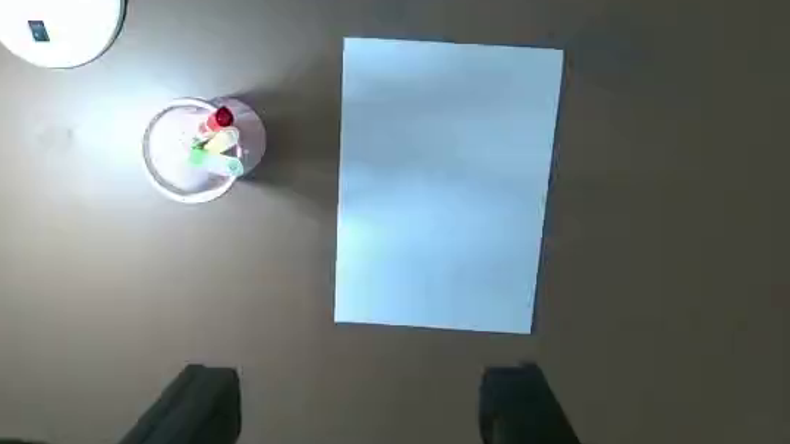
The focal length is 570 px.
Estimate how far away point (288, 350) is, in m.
0.62
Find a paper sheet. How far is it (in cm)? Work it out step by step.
Pixel: (446, 123)
Opposite edges: (435, 328), (454, 44)
Size in pixels = sqrt((454 - 435)^2 + (328 - 44)^2) = 285 px
Real size ≈ 29.5 cm
Depth = focal length * real size / size in pixels = 570 * 29.5 / 285 = 59.0 cm
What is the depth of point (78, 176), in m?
0.58
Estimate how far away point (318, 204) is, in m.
0.58
